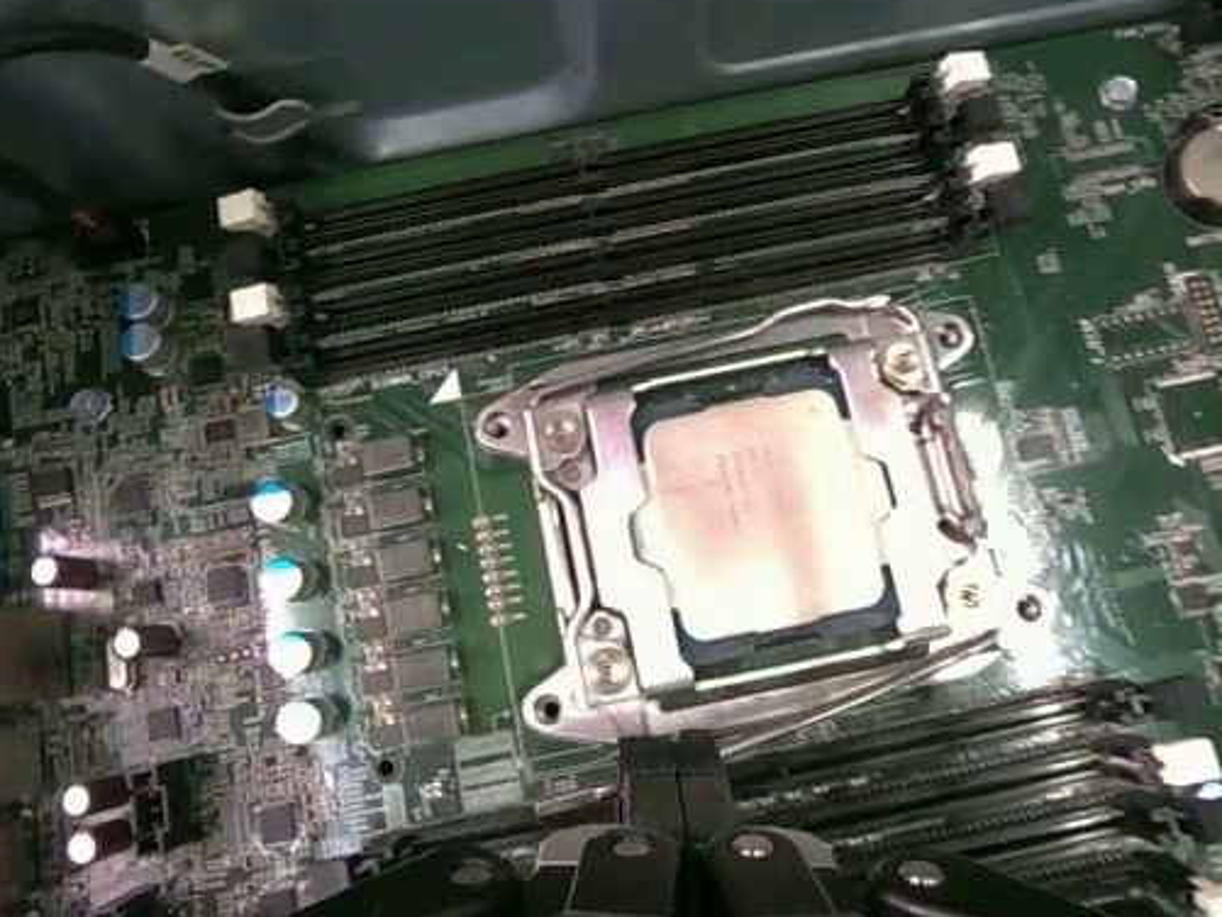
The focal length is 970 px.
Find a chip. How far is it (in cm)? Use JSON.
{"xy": [164, 723], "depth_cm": 18.3}
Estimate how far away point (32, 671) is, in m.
0.176
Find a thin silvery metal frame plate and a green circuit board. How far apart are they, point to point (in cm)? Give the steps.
Thin silvery metal frame plate: at (625, 679), depth ≈ 17.9 cm
Green circuit board: at (1167, 357), depth ≈ 19.8 cm
Gap in the image plane ≈ 12.7 cm
Depth gap = 19.8 - 17.9 = 1.9 cm
Total distance = √(gap in the image plane² + depth gap²) = √(12.7² + 1.9²) = 12.8 cm
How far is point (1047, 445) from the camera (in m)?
0.194
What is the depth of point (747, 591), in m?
0.180
